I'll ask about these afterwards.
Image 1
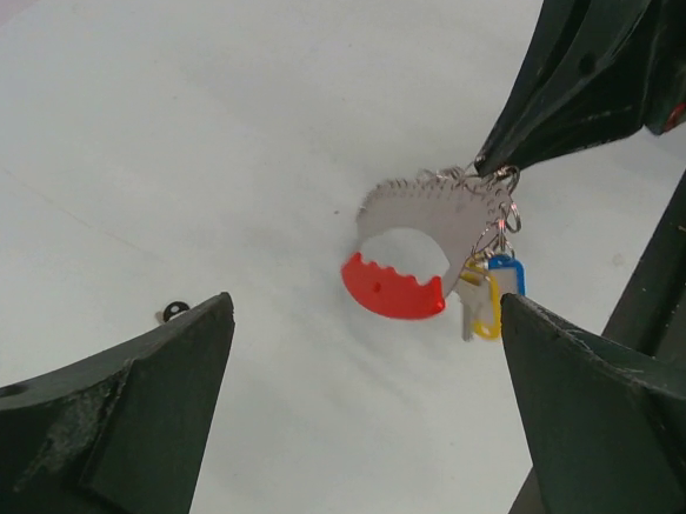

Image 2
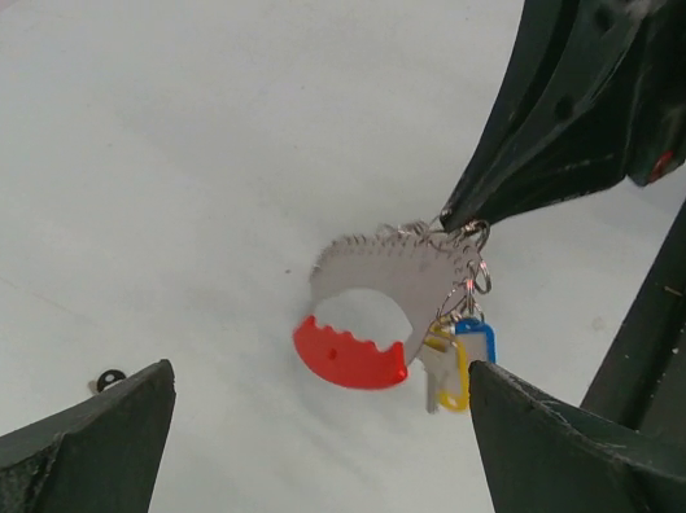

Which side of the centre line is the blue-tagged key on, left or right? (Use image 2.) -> right
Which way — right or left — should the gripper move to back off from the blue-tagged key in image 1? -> left
